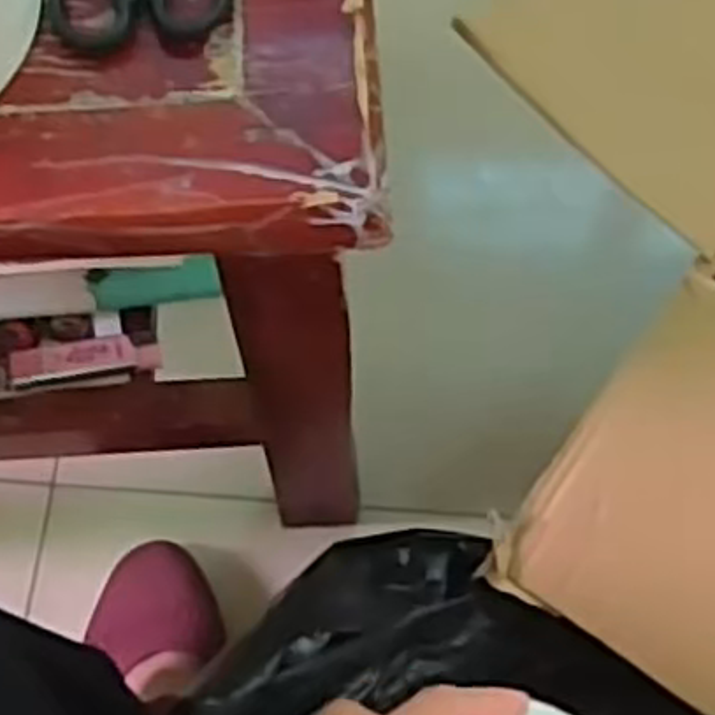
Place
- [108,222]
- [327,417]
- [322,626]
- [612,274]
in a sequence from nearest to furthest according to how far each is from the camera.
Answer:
[108,222] < [322,626] < [327,417] < [612,274]

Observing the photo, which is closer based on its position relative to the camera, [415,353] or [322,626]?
[322,626]

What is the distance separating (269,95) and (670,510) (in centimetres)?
24.7

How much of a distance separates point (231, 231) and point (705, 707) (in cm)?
28.7

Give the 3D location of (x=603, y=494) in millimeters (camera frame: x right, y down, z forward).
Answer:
(106, 59, 517)

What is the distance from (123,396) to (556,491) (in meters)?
0.23

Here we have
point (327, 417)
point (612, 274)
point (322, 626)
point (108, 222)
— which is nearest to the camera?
point (108, 222)

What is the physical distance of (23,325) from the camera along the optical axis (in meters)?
0.63

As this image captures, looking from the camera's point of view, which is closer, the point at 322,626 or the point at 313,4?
the point at 313,4

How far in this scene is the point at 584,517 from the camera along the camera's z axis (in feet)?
1.70

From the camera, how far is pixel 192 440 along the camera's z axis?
0.61m

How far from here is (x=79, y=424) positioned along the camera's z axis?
2.015 feet

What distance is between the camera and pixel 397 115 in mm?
748

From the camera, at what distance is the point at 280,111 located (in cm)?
41.1

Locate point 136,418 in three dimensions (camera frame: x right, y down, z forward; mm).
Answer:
(-115, 32, 604)

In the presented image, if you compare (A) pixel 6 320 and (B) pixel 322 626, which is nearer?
(B) pixel 322 626

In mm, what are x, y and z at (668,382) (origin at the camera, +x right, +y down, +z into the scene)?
(131, 10, 507)

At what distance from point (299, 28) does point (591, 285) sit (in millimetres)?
371

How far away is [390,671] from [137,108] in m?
0.25

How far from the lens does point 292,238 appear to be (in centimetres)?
40.4

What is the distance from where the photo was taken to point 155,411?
1.984 feet

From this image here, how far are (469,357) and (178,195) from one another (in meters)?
0.40

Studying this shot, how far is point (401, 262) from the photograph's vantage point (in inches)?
30.06
